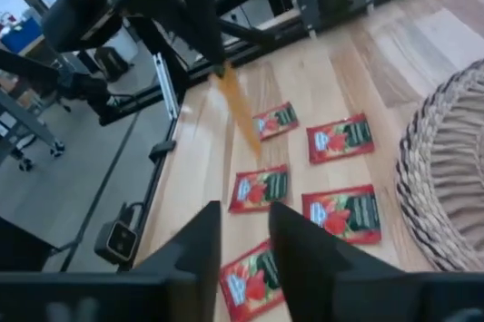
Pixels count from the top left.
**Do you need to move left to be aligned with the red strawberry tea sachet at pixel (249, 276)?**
no

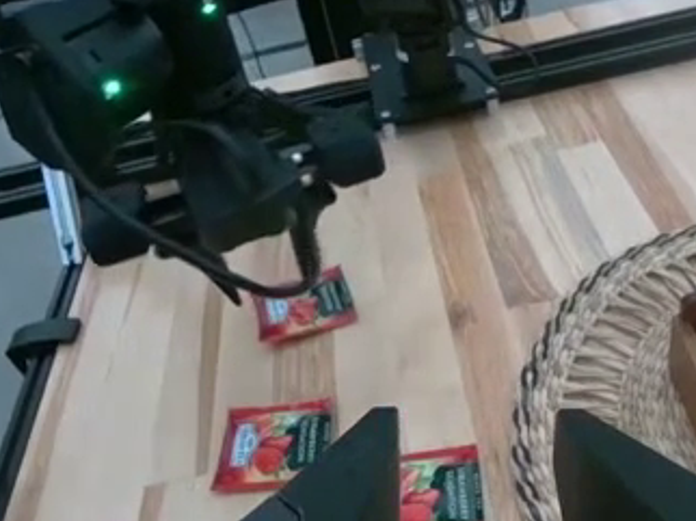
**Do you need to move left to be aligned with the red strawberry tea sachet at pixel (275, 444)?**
yes

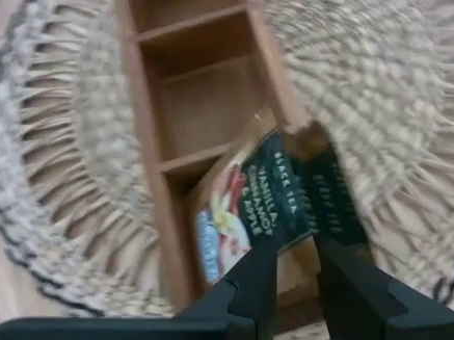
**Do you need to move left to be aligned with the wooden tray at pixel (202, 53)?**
yes

